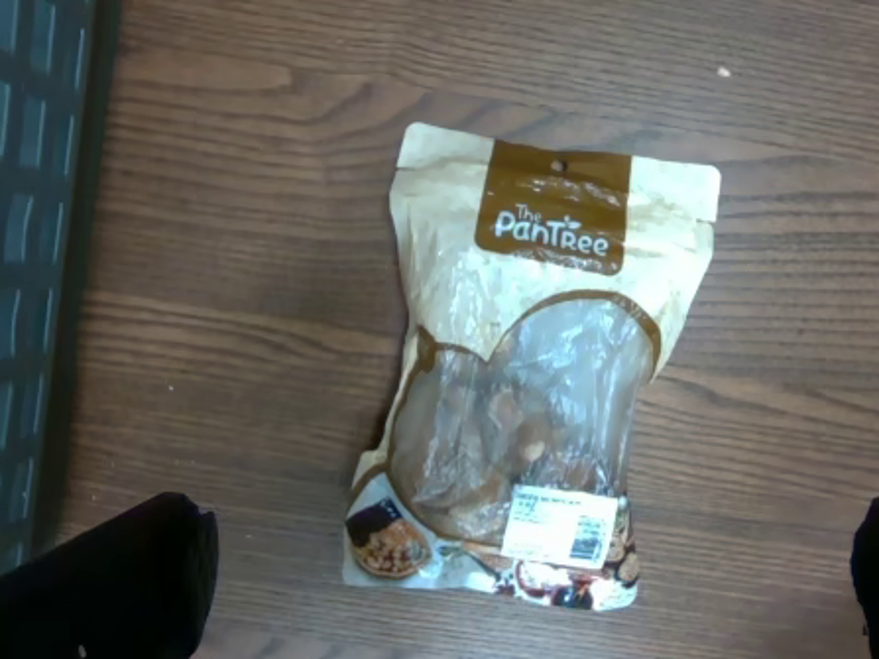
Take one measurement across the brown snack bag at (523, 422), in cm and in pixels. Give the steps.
Actual size ~ 21.6 cm
Opposite edges: (501, 592), (560, 151)
Size in the image = sqrt((560 - 501)**2 + (592 - 151)**2) = 445 px
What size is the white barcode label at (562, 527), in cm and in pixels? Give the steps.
Actual size ~ 4.8 cm
Opposite edges: (510, 520), (611, 534)
Size in the image = sqrt((611 - 510)**2 + (534 - 520)**2) = 102 px
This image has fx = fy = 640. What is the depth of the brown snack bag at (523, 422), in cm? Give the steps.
Depth = focal length * actual size / size in the image = 640 * 21.6 / 445 = 31.1 cm
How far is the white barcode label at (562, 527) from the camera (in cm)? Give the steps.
Depth = focal length * actual size / size in the image = 640 * 4.8 / 102 = 30.1 cm
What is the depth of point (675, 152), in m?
0.33
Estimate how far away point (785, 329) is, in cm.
33.7
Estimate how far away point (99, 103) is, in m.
0.31
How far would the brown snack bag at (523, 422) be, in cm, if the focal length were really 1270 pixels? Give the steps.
Depth = focal length * actual size / size in the image = 1270 * 21.6 / 445 = 61.6 cm
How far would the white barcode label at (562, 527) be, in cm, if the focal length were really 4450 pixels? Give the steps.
Depth = focal length * actual size / size in the image = 4450 * 4.8 / 102 = 209.4 cm
